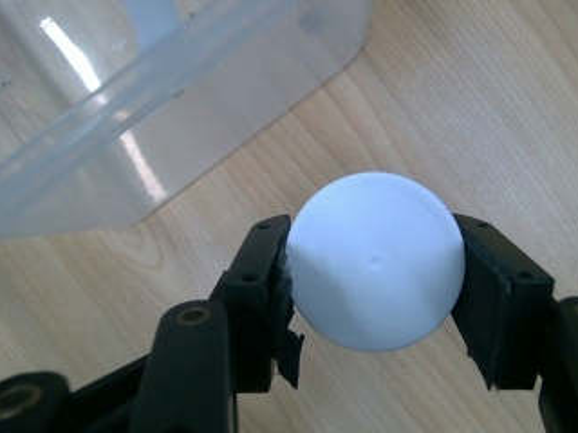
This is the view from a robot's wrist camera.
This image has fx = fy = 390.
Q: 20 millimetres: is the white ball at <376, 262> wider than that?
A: Yes.
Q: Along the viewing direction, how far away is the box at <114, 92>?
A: 89 millimetres.
